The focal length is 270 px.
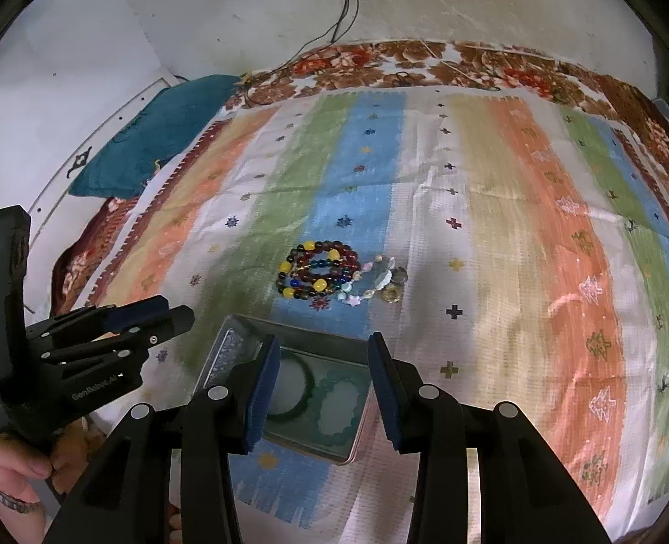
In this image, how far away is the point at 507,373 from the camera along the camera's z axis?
19.6 cm

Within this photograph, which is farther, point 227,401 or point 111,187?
point 111,187

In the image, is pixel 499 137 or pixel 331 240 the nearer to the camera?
pixel 331 240

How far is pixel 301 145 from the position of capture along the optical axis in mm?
486

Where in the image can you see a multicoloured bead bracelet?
(318, 276)

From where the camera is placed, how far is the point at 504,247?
0.873 feet

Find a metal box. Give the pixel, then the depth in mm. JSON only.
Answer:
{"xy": [223, 351], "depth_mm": 224}

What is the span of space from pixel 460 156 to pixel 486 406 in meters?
0.35

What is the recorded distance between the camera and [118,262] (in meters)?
0.45

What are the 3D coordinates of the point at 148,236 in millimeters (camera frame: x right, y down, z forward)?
(-389, -78, 466)

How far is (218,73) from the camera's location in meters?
0.84

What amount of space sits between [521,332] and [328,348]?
189mm

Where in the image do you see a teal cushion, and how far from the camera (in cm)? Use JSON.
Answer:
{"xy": [153, 131], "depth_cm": 61.4}

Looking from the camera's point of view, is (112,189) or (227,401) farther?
(112,189)

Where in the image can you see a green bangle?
(308, 376)

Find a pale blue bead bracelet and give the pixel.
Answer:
(340,404)

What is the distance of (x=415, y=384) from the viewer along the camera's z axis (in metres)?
0.08

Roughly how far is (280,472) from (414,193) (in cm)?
35.5

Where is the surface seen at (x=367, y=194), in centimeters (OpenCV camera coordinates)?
(4.6, -10.7, 36.2)

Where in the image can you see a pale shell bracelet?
[379, 283]

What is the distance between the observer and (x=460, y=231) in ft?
0.95

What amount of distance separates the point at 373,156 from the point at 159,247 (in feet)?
1.37

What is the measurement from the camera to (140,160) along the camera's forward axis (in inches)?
23.23
